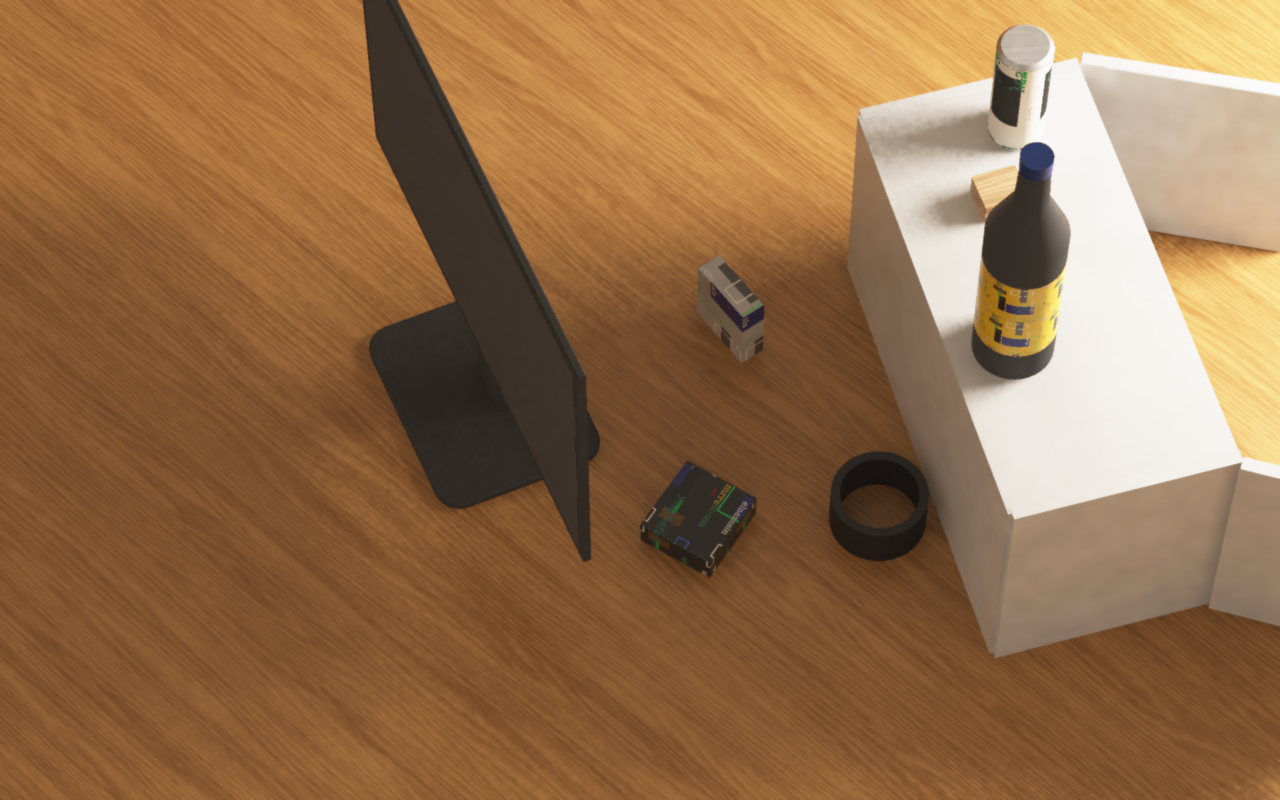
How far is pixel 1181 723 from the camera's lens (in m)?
4.05

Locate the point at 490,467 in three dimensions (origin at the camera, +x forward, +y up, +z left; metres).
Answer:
(4.187, -0.065, 0.144)

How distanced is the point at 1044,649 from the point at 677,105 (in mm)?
715

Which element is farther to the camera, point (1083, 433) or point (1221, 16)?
point (1221, 16)

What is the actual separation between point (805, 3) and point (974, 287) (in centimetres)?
59.8

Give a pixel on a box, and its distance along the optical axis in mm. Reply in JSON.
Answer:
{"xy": [730, 308], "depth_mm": 4203}

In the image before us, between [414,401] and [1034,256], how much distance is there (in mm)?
731

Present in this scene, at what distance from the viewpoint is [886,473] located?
4.17m

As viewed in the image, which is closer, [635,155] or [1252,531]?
[1252,531]

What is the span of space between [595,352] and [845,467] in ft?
0.96

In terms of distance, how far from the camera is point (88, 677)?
4.08 meters

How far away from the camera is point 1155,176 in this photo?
13.961 ft

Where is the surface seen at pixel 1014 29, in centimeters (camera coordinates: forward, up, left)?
(398.0, 33.9, -34.3)

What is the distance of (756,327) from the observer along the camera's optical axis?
4.22 meters

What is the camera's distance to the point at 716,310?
4239mm

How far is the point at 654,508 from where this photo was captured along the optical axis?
4.14m

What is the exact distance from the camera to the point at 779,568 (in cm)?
413.8

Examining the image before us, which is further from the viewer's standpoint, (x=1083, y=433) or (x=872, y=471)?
(x=872, y=471)
